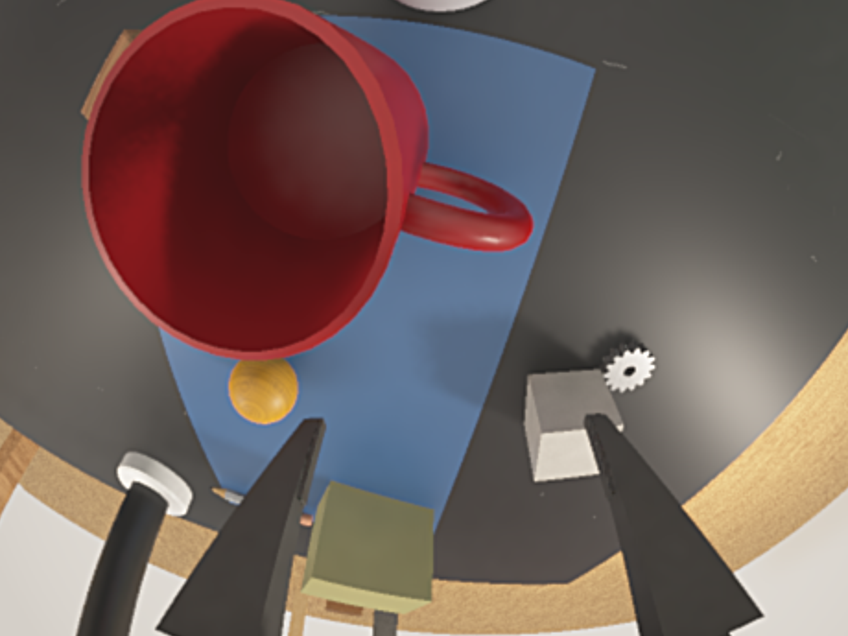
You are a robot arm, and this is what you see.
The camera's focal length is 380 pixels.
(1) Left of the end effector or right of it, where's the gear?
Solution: Right.
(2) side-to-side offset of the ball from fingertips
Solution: 9.6 cm to the left.
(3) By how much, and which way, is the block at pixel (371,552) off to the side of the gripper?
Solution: 6.6 cm to the left.
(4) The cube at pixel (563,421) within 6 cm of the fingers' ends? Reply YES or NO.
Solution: NO.
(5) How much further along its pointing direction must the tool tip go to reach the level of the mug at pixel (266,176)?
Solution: Roughly 7.0 cm.
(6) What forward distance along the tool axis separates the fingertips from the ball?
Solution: Roughly 4.0 cm.
